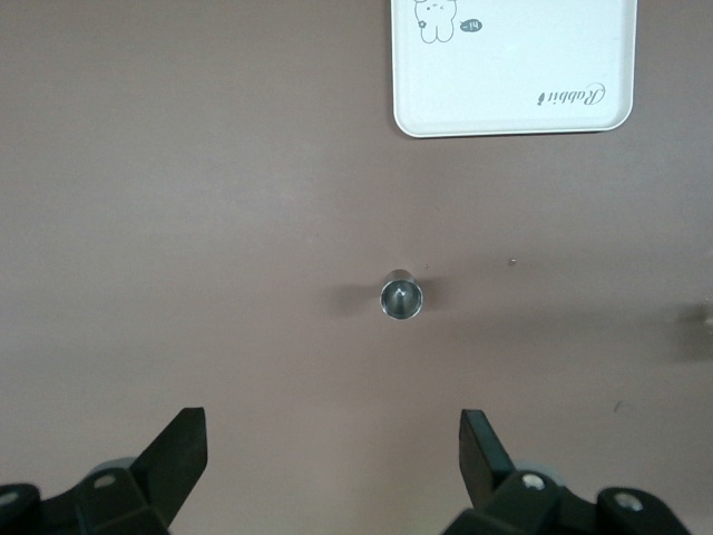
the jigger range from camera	53.2 centimetres.
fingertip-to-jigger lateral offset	5.9 centimetres to the right.
